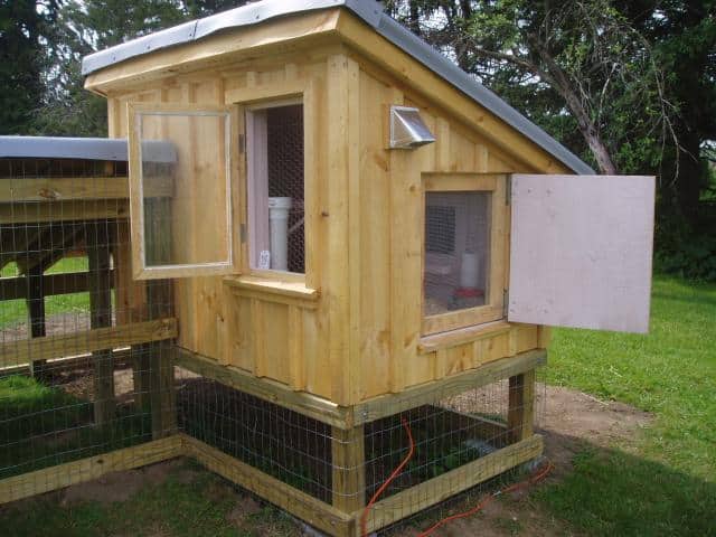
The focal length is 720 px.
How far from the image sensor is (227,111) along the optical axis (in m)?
4.12

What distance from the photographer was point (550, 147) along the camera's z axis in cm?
457

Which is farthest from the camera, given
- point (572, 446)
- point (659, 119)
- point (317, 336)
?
point (659, 119)

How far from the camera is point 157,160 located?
4.19m

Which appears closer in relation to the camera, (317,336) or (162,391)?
(317,336)

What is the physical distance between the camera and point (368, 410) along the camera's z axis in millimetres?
3781

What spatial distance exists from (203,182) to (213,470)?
6.45 feet

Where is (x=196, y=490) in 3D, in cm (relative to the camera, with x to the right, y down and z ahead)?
(-105, 144, 464)

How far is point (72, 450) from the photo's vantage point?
5.14 meters

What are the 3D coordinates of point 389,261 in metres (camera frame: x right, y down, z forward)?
(0.17, -0.04, 3.82)

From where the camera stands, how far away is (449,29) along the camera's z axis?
1189 cm

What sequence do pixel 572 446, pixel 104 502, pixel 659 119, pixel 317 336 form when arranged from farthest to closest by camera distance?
1. pixel 659 119
2. pixel 572 446
3. pixel 104 502
4. pixel 317 336

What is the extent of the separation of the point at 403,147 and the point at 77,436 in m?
3.40

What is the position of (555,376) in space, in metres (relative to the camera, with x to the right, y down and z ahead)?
(2.02, 1.11, 7.35)

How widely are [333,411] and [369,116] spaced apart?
5.00ft

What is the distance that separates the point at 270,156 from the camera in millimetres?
4273

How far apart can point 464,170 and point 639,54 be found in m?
8.09

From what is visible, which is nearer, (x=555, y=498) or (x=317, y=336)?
(x=317, y=336)

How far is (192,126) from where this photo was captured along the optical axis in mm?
4238

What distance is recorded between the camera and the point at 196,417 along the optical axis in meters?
5.83

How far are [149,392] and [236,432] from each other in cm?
71

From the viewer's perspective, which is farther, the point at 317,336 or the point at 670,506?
the point at 670,506

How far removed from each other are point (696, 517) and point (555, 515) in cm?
84
